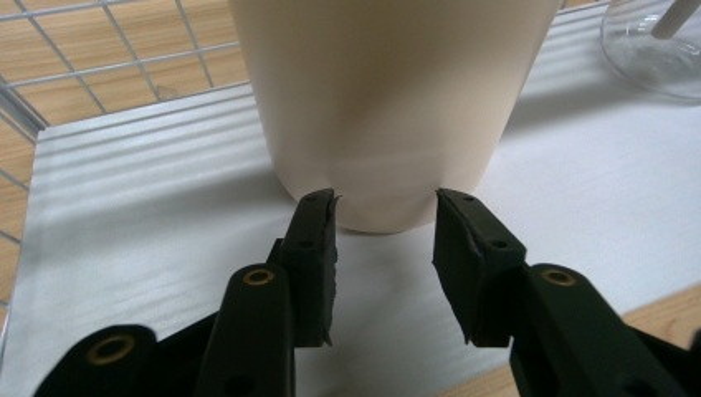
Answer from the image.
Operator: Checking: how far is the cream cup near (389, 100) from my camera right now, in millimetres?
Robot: Somewhere near 85 mm.
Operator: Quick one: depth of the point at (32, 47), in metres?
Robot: The point at (32, 47) sits about 0.21 m away.
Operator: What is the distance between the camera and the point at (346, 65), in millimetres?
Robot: The camera is 78 mm from the point at (346, 65).
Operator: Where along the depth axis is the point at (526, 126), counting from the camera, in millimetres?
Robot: 159 mm from the camera.
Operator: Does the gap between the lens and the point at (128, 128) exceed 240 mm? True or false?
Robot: False
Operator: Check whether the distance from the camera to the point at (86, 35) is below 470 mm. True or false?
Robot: True
